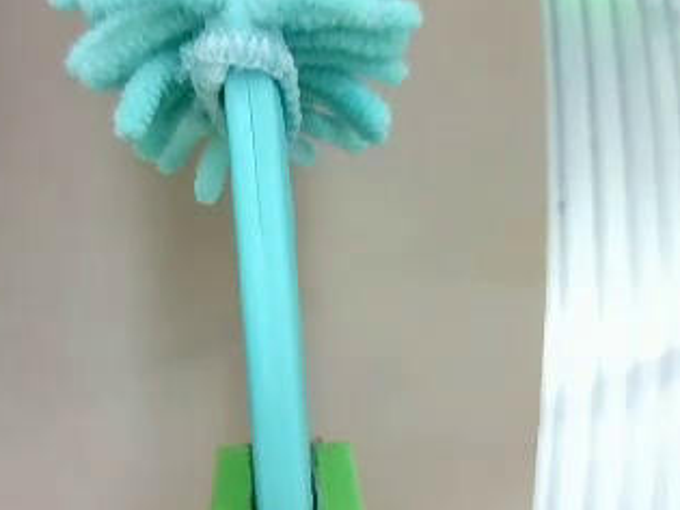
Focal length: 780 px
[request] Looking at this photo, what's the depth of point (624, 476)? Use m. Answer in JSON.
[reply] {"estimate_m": 0.526}
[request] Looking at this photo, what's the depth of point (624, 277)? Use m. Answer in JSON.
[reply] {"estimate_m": 0.567}
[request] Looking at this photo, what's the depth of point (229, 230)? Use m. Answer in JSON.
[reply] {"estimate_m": 0.375}
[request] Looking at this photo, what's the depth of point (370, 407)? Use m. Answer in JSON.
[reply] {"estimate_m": 0.365}
